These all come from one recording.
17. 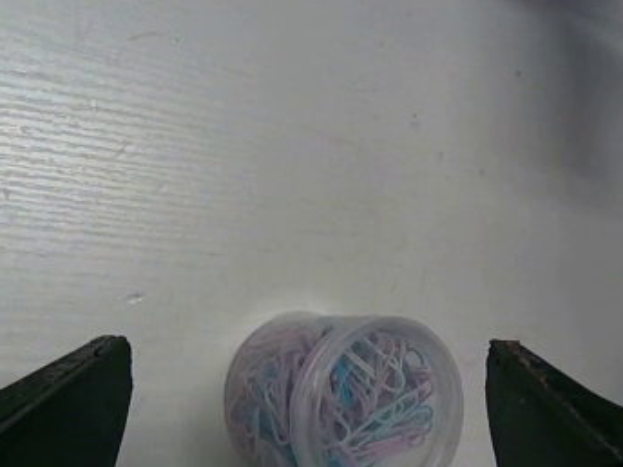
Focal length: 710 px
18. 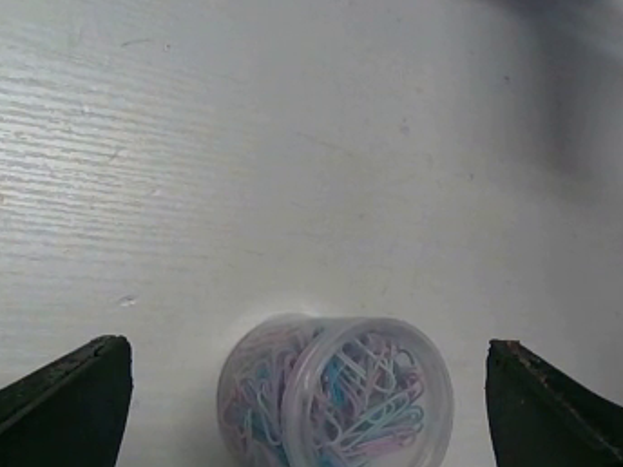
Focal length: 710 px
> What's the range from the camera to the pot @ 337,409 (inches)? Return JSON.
{"value_in": 8.2}
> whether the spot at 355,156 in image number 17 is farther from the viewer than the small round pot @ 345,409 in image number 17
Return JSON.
{"value": true}
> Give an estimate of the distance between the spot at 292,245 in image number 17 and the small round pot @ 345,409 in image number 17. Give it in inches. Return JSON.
{"value_in": 2.8}
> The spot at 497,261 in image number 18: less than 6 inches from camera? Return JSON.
{"value": false}
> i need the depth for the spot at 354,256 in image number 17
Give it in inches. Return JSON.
{"value_in": 10.7}
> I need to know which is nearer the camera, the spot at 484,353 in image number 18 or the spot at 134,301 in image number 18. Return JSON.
{"value": "spot at 134,301 in image number 18"}
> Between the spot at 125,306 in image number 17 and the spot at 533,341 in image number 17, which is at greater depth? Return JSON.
{"value": "spot at 533,341 in image number 17"}
